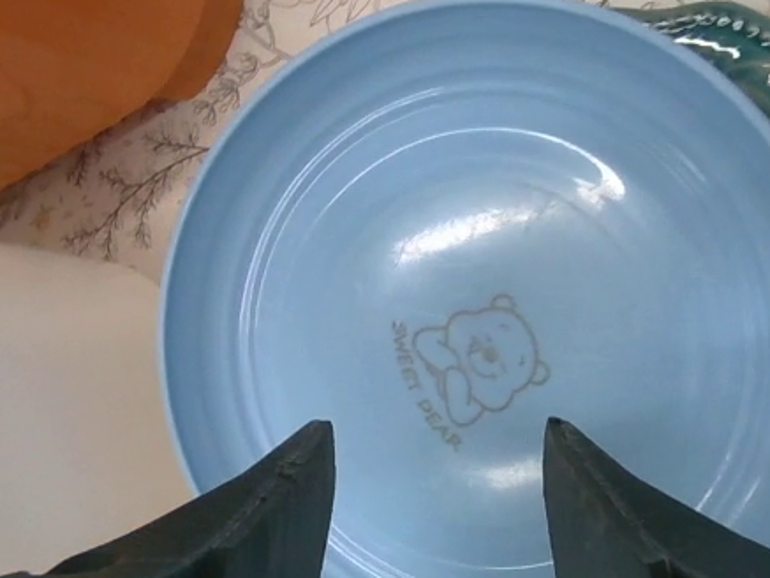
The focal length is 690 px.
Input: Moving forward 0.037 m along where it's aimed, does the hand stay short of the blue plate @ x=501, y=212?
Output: Yes
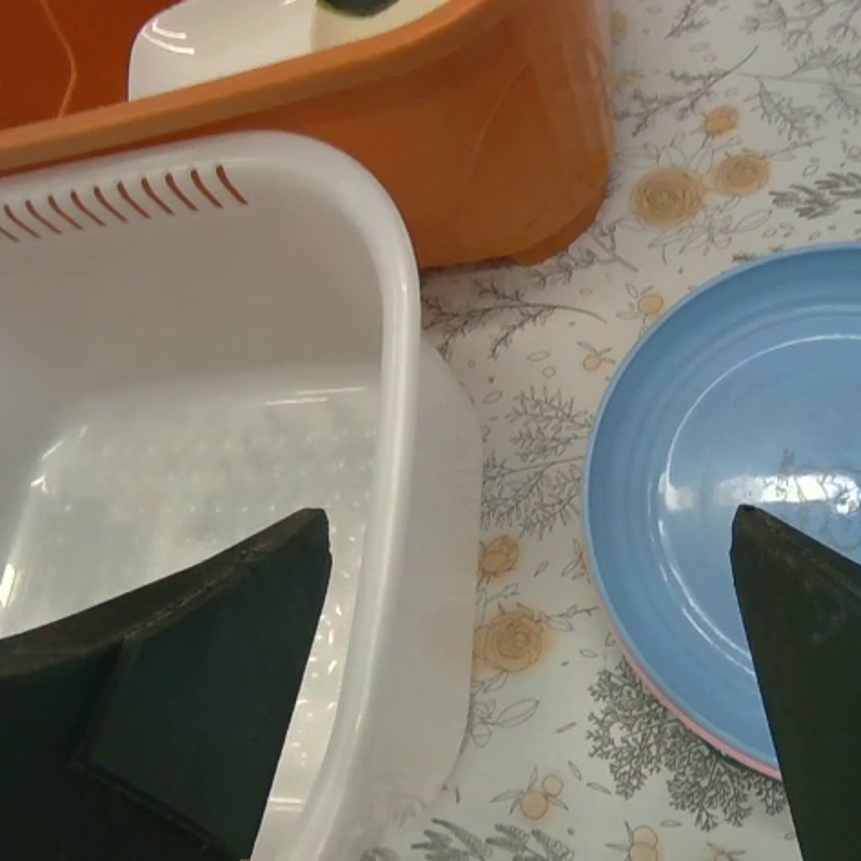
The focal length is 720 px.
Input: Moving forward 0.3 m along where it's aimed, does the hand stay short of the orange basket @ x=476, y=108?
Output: No
